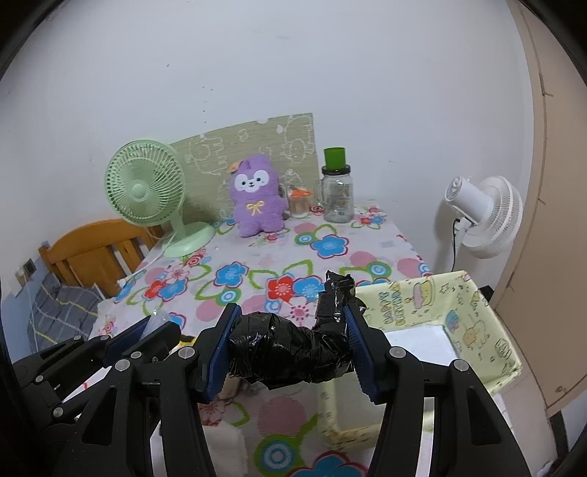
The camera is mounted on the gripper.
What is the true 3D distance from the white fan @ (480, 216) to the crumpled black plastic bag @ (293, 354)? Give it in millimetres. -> Roughly 733 mm in a straight line.
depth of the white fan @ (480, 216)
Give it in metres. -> Close to 0.512 m.
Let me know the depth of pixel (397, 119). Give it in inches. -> 21.4 in, roughly.
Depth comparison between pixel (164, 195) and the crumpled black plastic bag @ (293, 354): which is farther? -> Pixel (164, 195), it's more distant.
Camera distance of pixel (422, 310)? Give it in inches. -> Looks like 9.6 in.
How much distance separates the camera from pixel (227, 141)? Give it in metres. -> I'd say 0.575 m.
